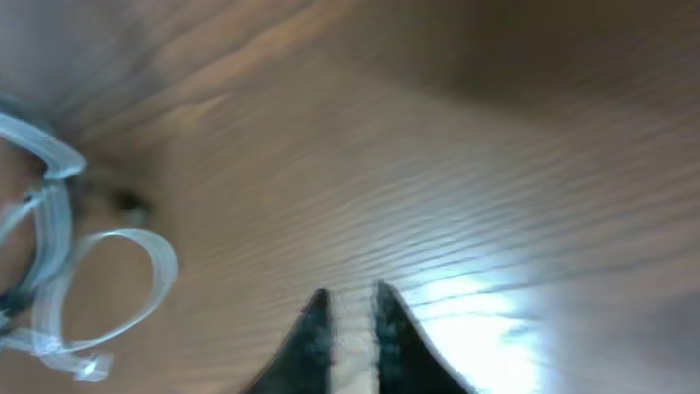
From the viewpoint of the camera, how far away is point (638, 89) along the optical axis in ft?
0.495

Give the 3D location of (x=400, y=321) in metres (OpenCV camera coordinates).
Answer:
(0.011, 0.027, 0.080)

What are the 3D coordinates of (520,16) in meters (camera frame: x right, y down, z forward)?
(0.076, -0.080, 0.161)

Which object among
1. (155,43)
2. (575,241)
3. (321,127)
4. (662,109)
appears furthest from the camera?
(155,43)

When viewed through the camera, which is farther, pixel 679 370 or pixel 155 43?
pixel 155 43

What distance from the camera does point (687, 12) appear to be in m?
0.142

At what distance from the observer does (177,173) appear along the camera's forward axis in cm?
25.1

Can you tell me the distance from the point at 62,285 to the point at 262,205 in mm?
242

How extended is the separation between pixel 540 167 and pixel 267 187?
151 millimetres

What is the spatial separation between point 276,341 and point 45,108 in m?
0.265

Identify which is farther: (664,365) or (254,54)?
(254,54)

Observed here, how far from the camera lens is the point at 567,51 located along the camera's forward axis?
157 millimetres

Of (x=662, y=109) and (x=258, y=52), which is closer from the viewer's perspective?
(x=662, y=109)

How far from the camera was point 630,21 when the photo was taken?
148 millimetres

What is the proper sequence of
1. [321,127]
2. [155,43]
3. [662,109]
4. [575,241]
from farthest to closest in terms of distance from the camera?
[155,43] > [321,127] > [575,241] > [662,109]

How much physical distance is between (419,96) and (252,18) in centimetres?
10.8

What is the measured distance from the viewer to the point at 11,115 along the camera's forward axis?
306 mm

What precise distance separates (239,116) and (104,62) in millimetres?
123

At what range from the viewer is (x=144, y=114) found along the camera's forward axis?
252 mm

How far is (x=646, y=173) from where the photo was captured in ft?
0.510

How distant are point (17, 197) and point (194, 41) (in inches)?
9.87

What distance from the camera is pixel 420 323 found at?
206mm

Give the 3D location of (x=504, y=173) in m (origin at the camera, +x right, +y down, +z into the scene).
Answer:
(0.074, -0.011, 0.176)
